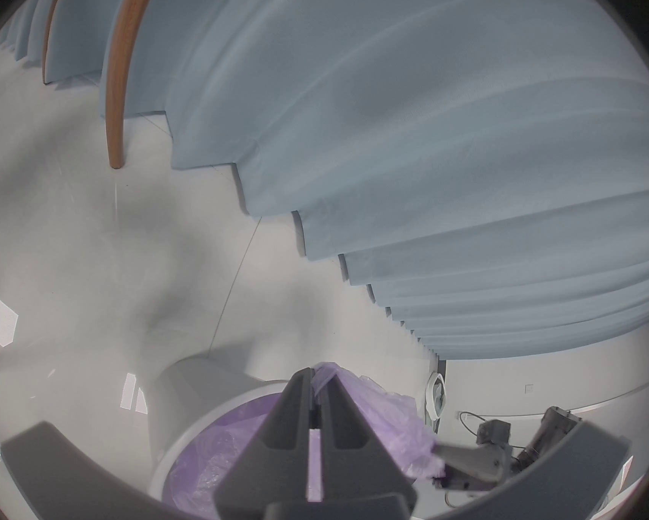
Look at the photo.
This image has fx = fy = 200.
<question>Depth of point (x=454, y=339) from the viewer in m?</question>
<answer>1.133 m.</answer>
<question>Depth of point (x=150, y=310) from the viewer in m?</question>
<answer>0.245 m.</answer>
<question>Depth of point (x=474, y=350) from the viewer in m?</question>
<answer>1.311 m.</answer>
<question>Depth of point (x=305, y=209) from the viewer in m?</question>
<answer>0.489 m.</answer>
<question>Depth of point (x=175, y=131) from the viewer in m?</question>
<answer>0.259 m.</answer>
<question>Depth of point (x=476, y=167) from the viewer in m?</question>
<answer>0.262 m.</answer>
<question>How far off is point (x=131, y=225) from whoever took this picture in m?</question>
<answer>0.241 m.</answer>
